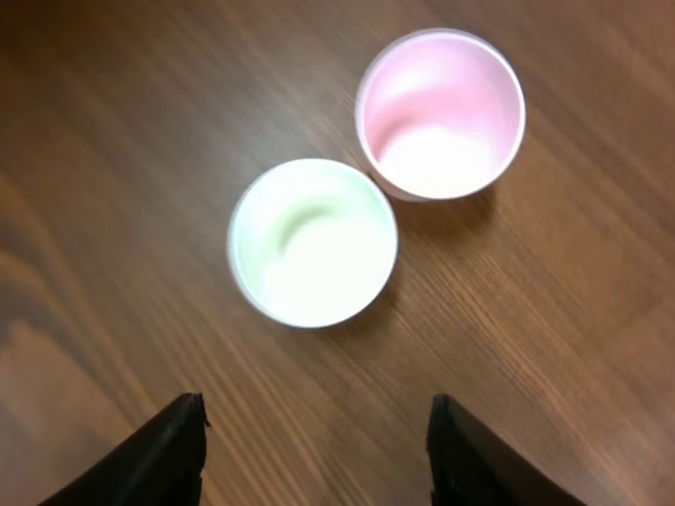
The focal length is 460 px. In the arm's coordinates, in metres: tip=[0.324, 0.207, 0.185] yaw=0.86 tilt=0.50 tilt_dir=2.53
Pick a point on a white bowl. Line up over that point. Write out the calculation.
White bowl: pixel (311, 226)
Going straight down, the gripper lands at: (335, 321)
Offset right in the picture ≈ -0.016 m
Offset up in the picture ≈ 0.060 m
Picture right, in the arm's axes = (cos(yaw), sin(yaw)) = (cos(0.86), sin(0.86)) = (0.652, 0.758)
Picture up, in the arm's axes = (-sin(yaw), cos(yaw)) = (-0.758, 0.652)
Move = offset right * picture right + offset up * picture up = -0.016 * (0.652, 0.758) + 0.060 * (-0.758, 0.652) = (-0.056, 0.027) m
New position = tip + move = (0.324, 0.207) + (-0.056, 0.027) = (0.268, 0.234) m
Length of the move = sqrt((-0.056)^2 + 0.027^2) = 0.062 m
Lined up already (within 0.02 m)? 0.062 >= 0.02, so no
